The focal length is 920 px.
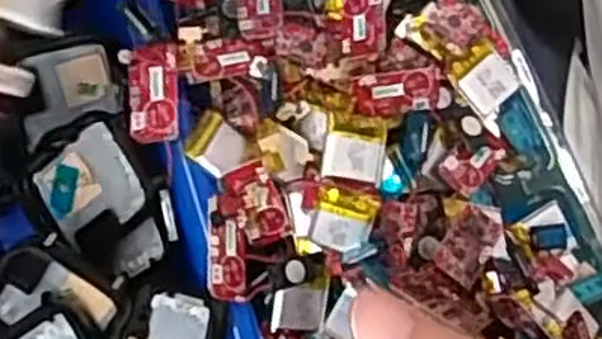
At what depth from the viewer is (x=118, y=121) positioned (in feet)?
0.906

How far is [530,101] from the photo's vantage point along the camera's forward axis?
0.298 metres

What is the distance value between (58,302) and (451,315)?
0.366ft

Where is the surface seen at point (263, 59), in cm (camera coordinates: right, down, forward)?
(-1.1, -3.4, 28.6)

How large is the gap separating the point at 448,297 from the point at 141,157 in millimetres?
98

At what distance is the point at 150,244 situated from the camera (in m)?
0.283

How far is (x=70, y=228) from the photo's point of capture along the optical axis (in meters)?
0.288

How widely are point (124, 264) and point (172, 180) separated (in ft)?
0.116

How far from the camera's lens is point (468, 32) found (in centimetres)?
30.2

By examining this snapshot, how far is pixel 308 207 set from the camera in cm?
28.2

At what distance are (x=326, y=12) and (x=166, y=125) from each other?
0.221ft

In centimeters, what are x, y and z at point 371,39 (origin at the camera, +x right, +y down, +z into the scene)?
(2.2, -4.1, 28.6)

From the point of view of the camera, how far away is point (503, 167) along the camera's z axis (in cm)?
30.1

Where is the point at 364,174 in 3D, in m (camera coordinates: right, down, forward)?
(0.020, 0.001, 0.284)

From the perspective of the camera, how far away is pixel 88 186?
0.939ft

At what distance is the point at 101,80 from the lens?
30.5 centimetres

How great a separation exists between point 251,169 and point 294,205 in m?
0.022

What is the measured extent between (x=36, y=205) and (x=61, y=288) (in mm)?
28
